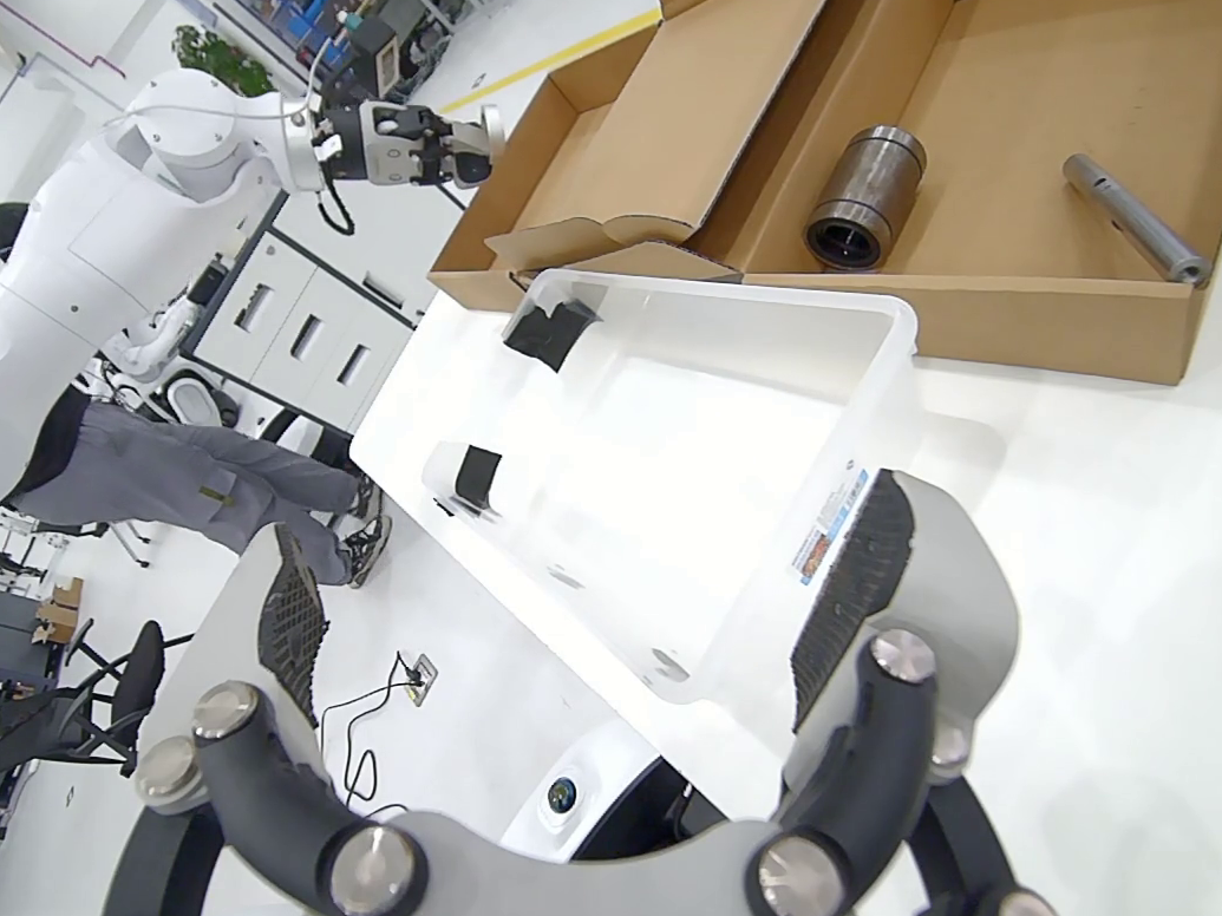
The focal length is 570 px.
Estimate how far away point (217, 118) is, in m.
0.424
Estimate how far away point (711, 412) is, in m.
0.409
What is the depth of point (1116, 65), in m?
0.303
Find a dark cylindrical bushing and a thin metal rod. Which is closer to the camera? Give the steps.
Dark cylindrical bushing: at (864, 200), depth: about 33.8 cm
Thin metal rod: at (1137, 215), depth: about 23.6 cm
Comparison: 23.6 < 33.8
Closer to the camera: thin metal rod
